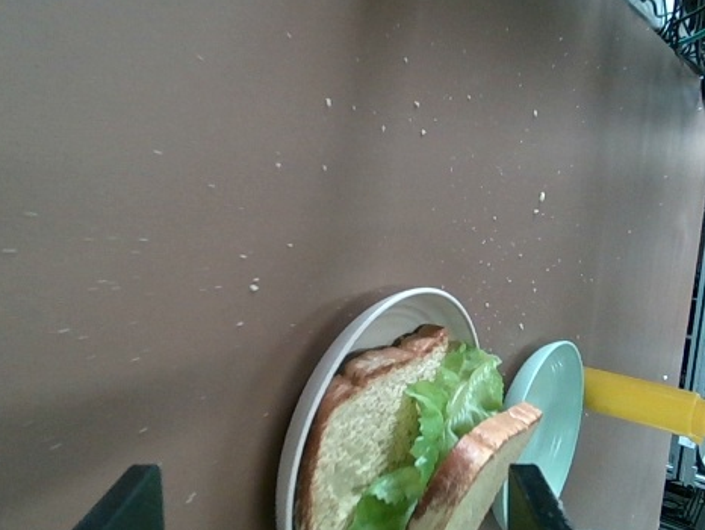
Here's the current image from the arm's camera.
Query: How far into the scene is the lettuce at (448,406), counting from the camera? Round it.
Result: approx. 0.38m
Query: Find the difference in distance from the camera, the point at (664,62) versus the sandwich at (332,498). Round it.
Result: approx. 0.56m
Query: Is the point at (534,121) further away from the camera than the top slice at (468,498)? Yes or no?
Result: yes
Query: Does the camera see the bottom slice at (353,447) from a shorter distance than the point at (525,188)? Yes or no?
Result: yes
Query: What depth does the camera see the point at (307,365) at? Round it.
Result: approx. 0.33m
